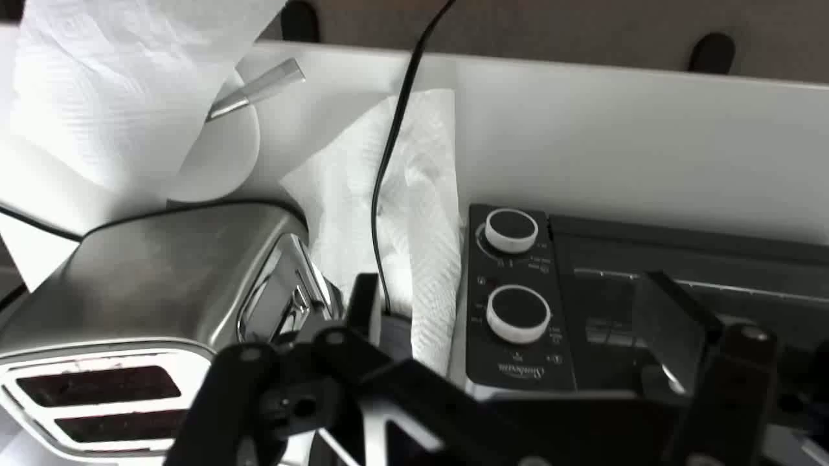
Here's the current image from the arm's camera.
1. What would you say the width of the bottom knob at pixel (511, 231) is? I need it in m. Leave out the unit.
0.042
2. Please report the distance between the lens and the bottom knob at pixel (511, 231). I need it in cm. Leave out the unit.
38.2
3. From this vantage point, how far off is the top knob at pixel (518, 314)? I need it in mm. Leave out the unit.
316
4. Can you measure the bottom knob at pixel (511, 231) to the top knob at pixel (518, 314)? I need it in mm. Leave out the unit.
87
